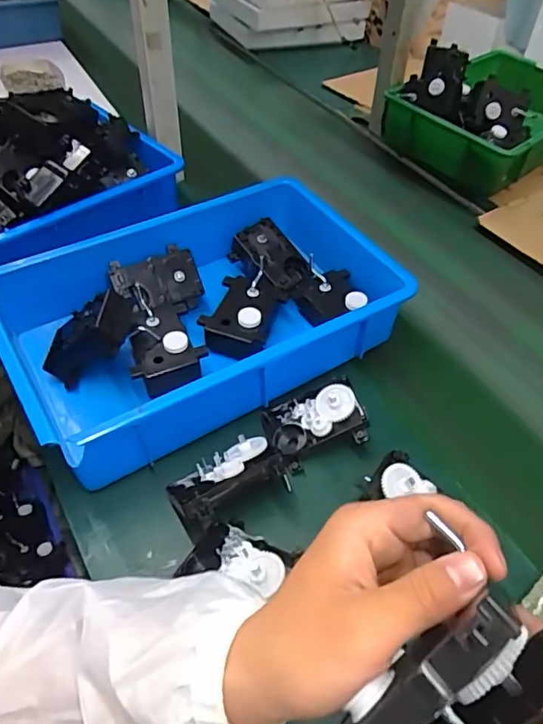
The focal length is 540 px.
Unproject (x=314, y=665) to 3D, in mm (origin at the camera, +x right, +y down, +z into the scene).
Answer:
(19, 124, 225)

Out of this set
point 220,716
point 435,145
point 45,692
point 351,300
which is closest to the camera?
point 220,716

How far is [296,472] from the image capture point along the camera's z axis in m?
0.546

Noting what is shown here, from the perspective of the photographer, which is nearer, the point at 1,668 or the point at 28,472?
the point at 1,668

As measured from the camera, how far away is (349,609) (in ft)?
0.750

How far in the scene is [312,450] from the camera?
1.787ft

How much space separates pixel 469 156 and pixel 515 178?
0.350 ft

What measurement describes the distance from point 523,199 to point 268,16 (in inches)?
30.60

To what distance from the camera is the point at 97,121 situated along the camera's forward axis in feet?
2.521

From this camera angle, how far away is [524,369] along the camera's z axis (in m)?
0.612

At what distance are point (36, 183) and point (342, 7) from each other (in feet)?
3.149

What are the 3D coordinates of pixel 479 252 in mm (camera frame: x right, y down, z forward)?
(315, -166, 783)

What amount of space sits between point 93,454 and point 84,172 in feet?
1.265

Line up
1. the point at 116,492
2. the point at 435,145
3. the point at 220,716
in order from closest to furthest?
the point at 220,716, the point at 116,492, the point at 435,145

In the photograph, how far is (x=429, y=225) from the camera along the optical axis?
0.809 m

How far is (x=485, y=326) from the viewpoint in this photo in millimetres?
661

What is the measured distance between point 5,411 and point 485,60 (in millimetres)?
1217

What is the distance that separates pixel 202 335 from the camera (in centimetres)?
66.2

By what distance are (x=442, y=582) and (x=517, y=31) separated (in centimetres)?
252.1

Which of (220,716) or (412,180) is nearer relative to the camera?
(220,716)

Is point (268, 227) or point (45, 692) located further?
point (268, 227)

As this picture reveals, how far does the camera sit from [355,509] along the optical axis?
26.2 centimetres

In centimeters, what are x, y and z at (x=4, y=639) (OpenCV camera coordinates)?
(-15.2, 15.9, 32.6)
